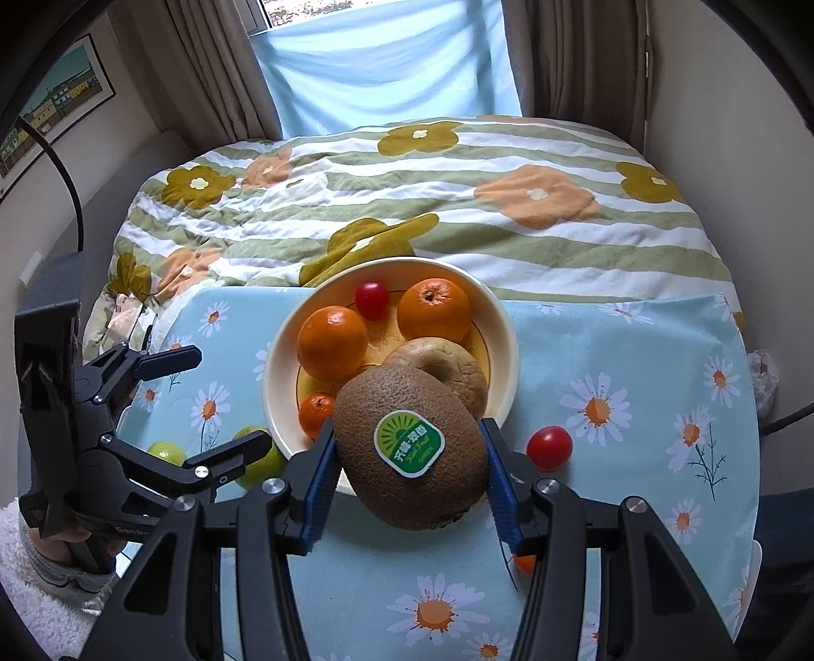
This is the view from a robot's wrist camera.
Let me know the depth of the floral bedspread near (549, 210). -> 57.1 cm.
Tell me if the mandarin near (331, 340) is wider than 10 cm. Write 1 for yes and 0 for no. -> 0
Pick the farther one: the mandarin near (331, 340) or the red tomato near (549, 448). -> The mandarin.
